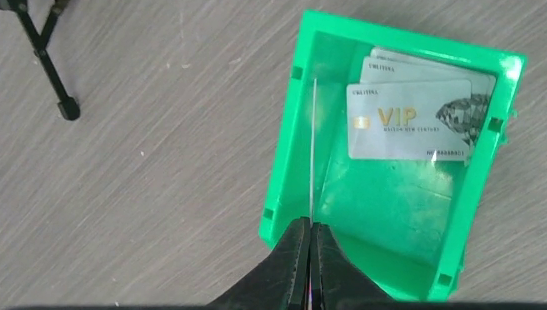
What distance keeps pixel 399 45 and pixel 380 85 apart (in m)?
0.079

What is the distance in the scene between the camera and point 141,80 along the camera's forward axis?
40.6 cm

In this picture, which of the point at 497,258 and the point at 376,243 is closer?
the point at 497,258

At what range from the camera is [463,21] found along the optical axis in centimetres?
27.6

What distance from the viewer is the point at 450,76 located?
0.920 feet

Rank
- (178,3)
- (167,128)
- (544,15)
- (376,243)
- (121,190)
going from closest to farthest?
(544,15), (376,243), (178,3), (167,128), (121,190)

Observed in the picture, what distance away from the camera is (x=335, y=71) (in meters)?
0.286

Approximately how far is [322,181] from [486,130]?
148mm

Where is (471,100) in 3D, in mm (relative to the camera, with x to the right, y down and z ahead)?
(131, -36, 276)

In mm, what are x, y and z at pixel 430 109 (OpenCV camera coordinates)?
(108, -31, 289)

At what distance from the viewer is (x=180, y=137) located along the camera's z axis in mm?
395

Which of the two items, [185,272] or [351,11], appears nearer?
[351,11]

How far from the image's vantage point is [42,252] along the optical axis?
0.507 metres

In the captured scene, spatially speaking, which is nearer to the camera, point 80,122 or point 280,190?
point 280,190

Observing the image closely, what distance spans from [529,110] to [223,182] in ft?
0.801

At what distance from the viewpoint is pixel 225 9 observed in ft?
1.168

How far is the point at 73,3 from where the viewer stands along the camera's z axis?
428 mm

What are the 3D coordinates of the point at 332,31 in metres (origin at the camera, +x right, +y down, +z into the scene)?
(0.033, -0.067, 0.238)

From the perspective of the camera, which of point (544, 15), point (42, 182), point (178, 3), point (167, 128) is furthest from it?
point (42, 182)

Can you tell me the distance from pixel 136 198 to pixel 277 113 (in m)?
0.175

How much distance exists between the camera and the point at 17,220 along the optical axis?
0.518 m

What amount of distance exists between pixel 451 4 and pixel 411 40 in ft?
0.273
